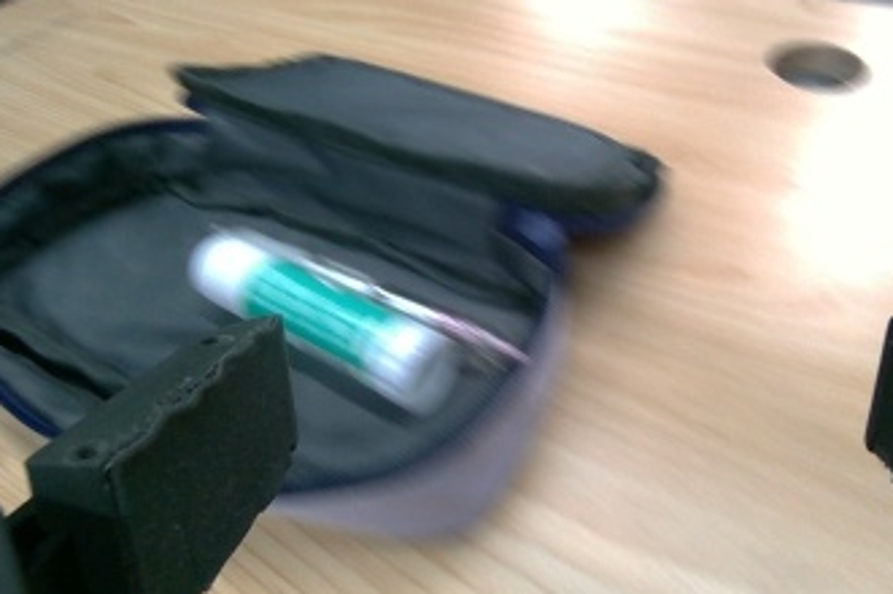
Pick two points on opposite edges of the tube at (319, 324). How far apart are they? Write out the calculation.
Actual size ~ 2.2 cm
Opposite edges: (307, 350), (338, 287)
Size in the image = sqrt((338 - 307)**2 + (350 - 287)**2) = 70 px
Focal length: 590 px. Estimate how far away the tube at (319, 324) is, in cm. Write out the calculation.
Distance from the camera = focal length * actual size / size in the image = 590 * 2.2 / 70 = 18.5 cm
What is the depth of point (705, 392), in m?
0.194
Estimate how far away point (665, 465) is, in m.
0.179
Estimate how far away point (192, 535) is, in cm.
6.4
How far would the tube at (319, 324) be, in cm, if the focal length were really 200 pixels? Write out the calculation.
Distance from the camera = focal length * actual size / size in the image = 200 * 2.2 / 70 = 6.3 cm
